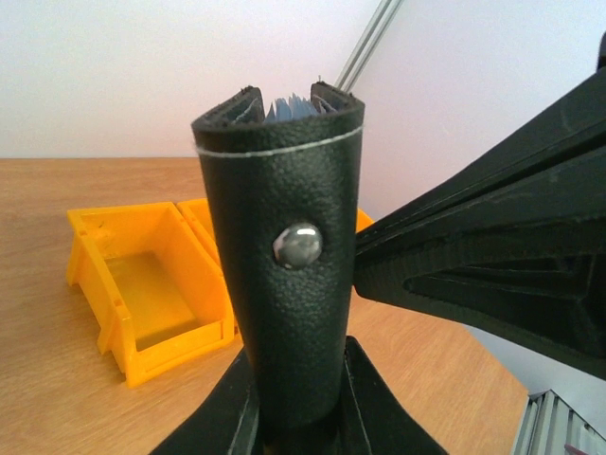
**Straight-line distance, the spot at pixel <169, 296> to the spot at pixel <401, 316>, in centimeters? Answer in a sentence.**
In the real scene, the spot at pixel <169, 296> and the spot at pixel <401, 316> are separated by 40.2 cm, point to point.

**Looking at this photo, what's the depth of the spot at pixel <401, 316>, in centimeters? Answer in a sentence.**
In this image, the depth of the spot at pixel <401, 316> is roughly 65.1 cm.

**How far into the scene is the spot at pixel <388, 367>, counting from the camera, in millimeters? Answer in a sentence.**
The spot at pixel <388, 367> lies at roughly 538 mm from the camera.

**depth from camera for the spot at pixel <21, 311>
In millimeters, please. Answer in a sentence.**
The distance between the lens and the spot at pixel <21, 311> is 354 mm.

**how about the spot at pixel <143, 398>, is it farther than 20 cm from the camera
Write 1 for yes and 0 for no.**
1

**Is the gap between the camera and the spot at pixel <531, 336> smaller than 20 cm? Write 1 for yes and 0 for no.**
1

